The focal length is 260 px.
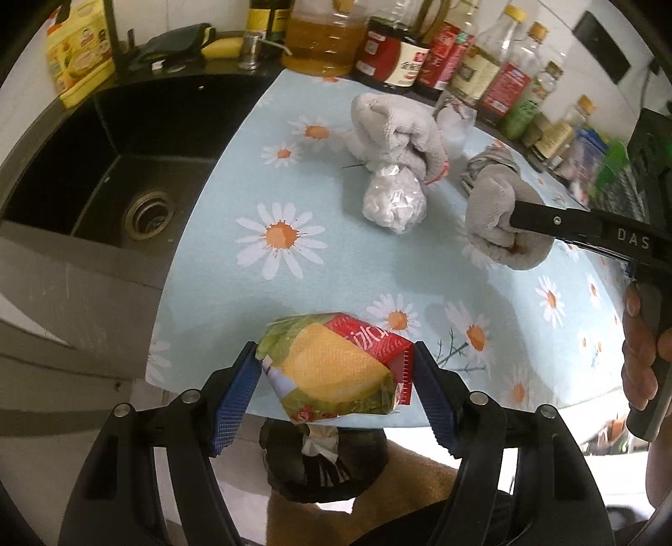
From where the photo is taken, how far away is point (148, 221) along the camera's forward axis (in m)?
0.378

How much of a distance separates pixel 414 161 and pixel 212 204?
15.7 cm

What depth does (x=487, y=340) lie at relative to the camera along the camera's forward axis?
18.9 cm

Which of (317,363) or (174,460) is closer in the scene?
(174,460)

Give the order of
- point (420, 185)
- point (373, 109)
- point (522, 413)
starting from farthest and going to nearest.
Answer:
point (420, 185), point (373, 109), point (522, 413)

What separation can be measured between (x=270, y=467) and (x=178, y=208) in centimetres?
49.5

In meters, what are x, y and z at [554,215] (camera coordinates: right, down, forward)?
(0.132, -0.040, 0.113)

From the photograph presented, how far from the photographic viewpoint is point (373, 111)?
13.9 centimetres

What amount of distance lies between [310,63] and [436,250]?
320 mm

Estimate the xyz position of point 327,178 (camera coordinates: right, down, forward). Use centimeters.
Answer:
(-0.8, -8.9, 21.4)

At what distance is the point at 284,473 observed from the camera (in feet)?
1.303

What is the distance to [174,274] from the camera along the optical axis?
0.153 meters

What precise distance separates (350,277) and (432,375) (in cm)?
10.7

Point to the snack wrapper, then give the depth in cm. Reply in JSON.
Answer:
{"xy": [336, 370], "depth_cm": 10.1}

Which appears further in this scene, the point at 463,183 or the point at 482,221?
the point at 463,183

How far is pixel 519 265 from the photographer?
158 mm

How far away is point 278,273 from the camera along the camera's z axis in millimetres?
173

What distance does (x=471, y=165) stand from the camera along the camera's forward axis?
0.228 meters
